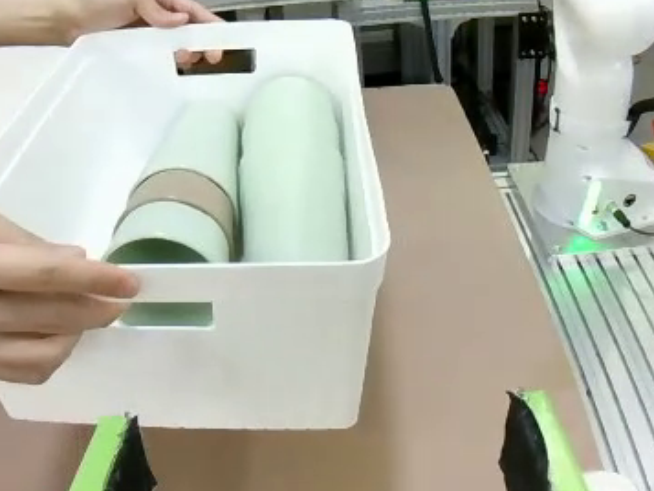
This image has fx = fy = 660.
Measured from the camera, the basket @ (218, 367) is 35 centimetres away.
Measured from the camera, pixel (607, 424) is 69 centimetres away.
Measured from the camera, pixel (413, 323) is 64 centimetres away.
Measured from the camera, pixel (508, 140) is 235 centimetres away.
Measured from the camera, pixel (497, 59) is 241 centimetres away.
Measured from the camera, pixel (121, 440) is 12 centimetres away.
